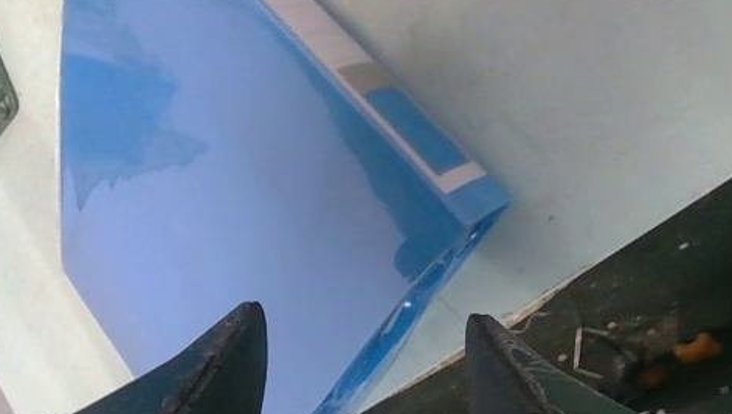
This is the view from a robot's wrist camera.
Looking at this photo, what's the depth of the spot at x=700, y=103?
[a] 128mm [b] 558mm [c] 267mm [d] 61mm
[a] 128mm
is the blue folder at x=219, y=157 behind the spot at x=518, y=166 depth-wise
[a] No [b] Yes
[b] Yes
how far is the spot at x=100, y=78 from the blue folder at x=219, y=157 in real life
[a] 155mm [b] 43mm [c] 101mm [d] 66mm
[d] 66mm
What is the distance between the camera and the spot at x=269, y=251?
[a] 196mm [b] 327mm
[a] 196mm
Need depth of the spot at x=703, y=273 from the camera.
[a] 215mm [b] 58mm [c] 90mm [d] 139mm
[d] 139mm
